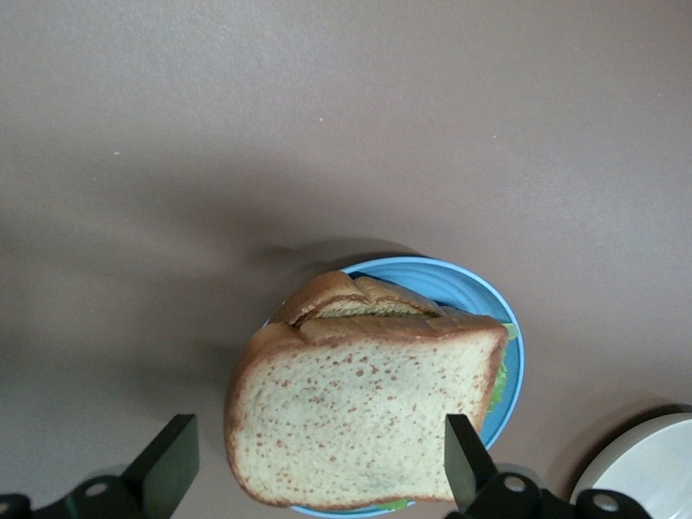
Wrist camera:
How far is the surface at (x=229, y=217) located from the surface at (x=196, y=49), in millimetres? A rough figure will do. Return JSON.
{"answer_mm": 84}
Camera-to-surface at (x=533, y=362) range, in millimetres? A rough figure will do. Return JSON.
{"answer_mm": 327}
Estimate the camera's range to the surface at (x=196, y=49). (in millimetres) A rough figure will do. Return JSON.
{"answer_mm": 200}
